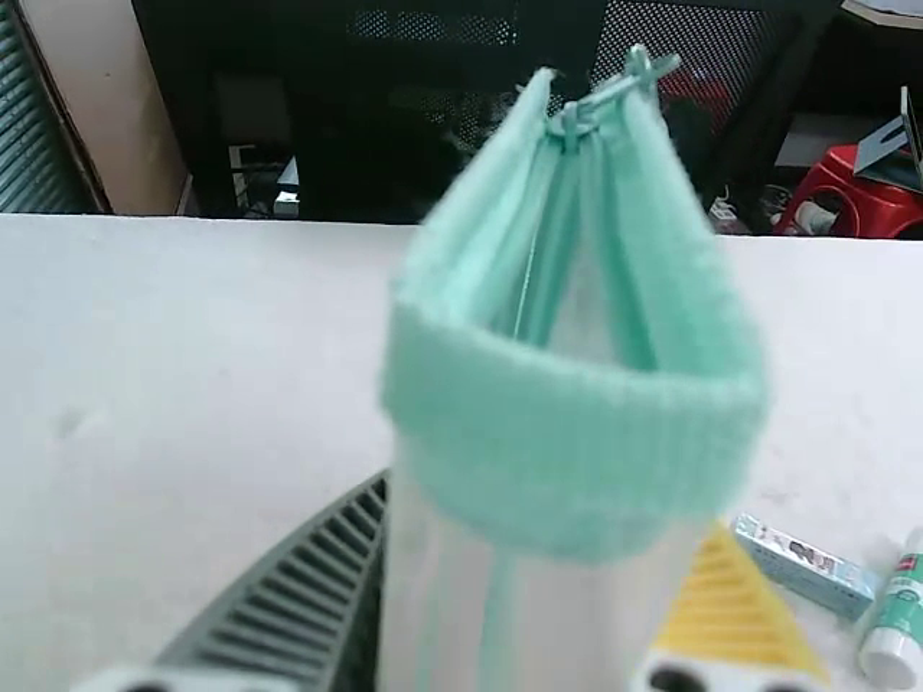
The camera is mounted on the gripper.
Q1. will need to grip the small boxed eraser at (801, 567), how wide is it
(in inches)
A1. 0.8 in

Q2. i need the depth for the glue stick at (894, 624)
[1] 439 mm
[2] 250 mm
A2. 2

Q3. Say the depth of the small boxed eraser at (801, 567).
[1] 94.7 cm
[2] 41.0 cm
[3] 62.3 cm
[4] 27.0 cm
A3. 4

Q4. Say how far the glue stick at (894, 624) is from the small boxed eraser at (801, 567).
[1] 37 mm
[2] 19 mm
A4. 1

